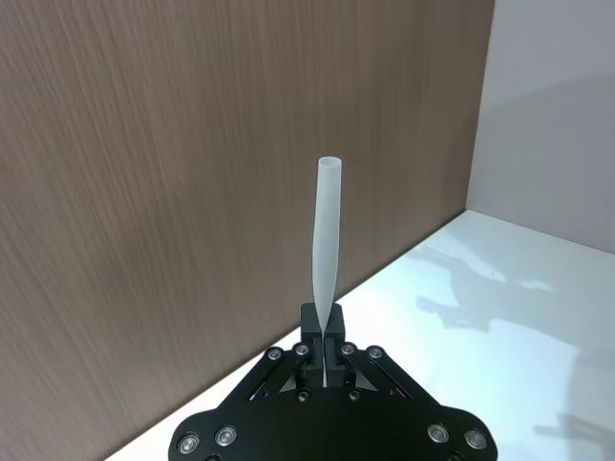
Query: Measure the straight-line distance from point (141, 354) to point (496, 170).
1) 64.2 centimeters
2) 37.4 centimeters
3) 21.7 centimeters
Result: 1)
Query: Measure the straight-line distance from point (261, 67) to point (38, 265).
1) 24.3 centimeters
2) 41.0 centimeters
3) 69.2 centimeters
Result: 1)
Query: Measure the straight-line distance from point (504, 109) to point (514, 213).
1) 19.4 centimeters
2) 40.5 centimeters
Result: 1)
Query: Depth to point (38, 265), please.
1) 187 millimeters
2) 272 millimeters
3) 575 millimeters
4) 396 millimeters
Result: 2)
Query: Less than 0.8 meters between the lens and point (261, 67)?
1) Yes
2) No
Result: 1)
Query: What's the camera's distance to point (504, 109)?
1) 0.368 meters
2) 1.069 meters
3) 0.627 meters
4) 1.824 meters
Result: 3)
